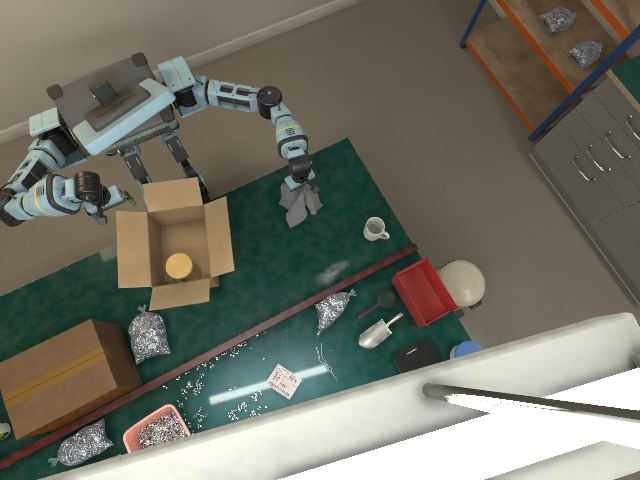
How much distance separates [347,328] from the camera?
1.739 metres

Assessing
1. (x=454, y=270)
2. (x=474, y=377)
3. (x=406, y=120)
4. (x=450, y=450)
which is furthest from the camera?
(x=406, y=120)

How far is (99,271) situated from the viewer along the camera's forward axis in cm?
176.2

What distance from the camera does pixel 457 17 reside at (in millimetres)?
3181

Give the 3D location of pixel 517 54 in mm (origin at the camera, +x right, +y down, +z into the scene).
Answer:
(1403, -1317, 2983)

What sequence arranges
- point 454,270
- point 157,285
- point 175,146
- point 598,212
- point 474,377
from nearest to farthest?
point 474,377 < point 157,285 < point 175,146 < point 454,270 < point 598,212

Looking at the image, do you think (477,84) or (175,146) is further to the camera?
(477,84)

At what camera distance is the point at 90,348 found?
56.87 inches

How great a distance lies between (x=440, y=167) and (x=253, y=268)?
160.9cm

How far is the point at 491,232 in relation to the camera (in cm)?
269.2

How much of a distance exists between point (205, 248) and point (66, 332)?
59.3cm

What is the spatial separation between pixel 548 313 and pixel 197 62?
2.827 m

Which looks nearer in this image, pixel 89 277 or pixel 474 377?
pixel 474 377

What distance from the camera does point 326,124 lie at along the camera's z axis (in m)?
2.866

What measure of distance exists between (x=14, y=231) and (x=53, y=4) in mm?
1322

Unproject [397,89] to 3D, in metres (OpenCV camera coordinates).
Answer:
(0.548, -1.065, 2.972)

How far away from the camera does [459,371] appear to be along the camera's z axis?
0.236m

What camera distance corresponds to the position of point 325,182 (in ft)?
6.312

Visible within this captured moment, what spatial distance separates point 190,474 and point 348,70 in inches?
121.99

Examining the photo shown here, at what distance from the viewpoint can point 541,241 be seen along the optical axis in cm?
268.9

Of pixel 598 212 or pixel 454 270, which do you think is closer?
pixel 454 270

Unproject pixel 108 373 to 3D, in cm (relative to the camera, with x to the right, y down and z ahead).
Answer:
(-71.7, 45.3, 142.4)

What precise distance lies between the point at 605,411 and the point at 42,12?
278.9 cm
